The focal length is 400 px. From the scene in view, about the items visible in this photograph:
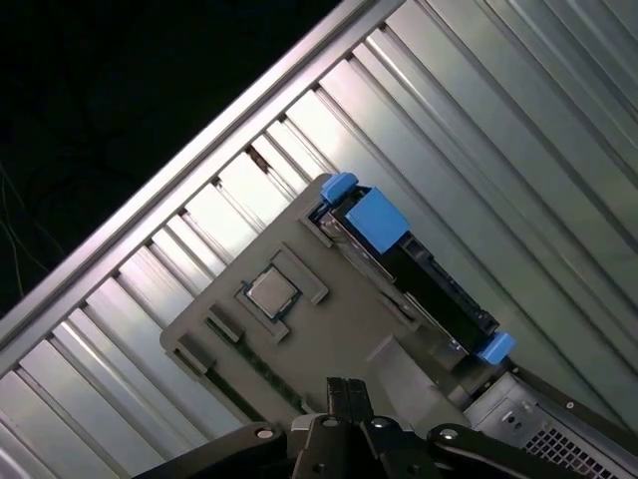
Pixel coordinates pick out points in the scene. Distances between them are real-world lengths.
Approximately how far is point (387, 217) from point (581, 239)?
0.267m

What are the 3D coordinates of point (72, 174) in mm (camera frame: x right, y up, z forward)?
(-717, 206, 1134)

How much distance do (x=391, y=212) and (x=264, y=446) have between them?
0.120 meters

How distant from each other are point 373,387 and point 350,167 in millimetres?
195

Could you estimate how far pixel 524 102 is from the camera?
0.351 m

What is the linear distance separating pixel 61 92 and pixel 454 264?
124.7 cm

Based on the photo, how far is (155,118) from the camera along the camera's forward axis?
112.8 centimetres

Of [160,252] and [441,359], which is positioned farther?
[160,252]

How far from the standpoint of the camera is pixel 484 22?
348mm

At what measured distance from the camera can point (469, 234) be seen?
13.90 inches

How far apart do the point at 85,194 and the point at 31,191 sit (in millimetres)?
165

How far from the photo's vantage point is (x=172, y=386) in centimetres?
34.9

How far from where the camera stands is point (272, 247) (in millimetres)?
339

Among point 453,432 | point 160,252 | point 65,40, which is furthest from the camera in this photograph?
point 65,40

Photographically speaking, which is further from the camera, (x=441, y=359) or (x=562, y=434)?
(x=441, y=359)

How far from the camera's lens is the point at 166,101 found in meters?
1.127

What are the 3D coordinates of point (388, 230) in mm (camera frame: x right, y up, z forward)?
(33, 7, 188)

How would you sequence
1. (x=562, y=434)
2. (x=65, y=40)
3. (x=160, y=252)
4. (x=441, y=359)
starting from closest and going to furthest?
(x=562, y=434), (x=441, y=359), (x=160, y=252), (x=65, y=40)

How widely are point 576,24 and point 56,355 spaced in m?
0.550

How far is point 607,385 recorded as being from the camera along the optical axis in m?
0.362

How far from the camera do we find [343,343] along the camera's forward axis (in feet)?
1.125

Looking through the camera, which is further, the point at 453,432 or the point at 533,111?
the point at 533,111

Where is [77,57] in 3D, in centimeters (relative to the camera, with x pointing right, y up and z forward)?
(-69.6, 53.9, 112.0)
